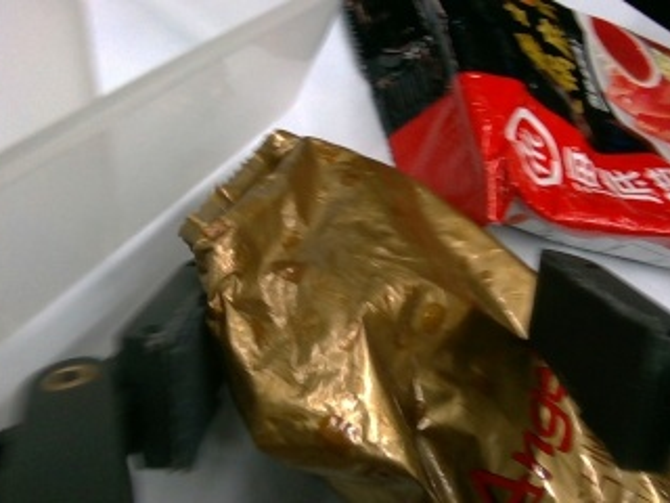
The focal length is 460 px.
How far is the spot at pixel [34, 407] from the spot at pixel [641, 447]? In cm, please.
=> ~8.4 cm.
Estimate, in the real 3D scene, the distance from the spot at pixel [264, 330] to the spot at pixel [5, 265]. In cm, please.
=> ~4.0 cm.
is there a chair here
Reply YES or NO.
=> NO.
